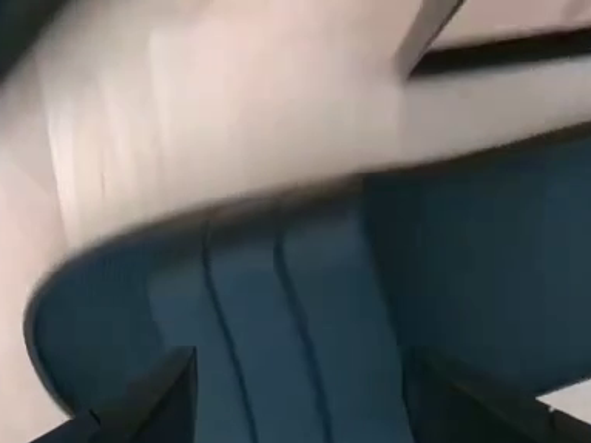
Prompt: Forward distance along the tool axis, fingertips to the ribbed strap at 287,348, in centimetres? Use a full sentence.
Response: Measured along the approach axis, the fingertips are short of the ribbed strap at 287,348 by 3.8 centimetres.

